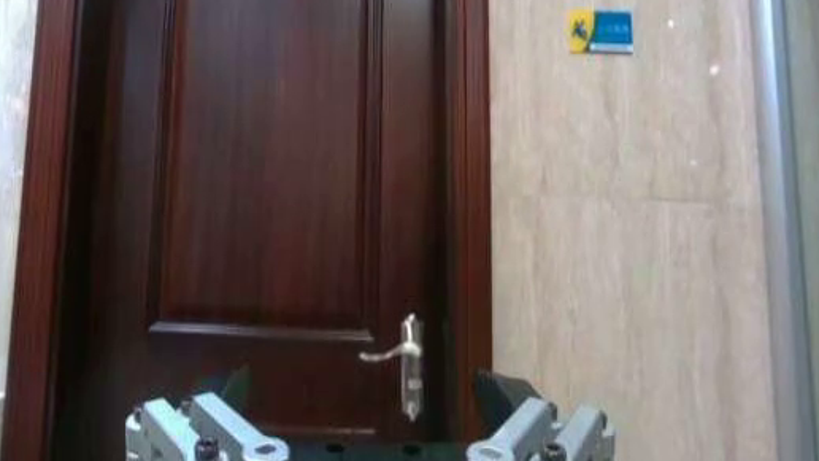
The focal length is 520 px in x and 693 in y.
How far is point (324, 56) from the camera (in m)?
1.011
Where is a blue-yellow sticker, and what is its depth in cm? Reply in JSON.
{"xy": [594, 30], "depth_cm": 95.0}
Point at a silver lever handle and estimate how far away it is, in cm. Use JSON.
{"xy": [411, 345], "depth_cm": 93.9}
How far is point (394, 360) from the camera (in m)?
0.950
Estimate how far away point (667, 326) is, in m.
0.916
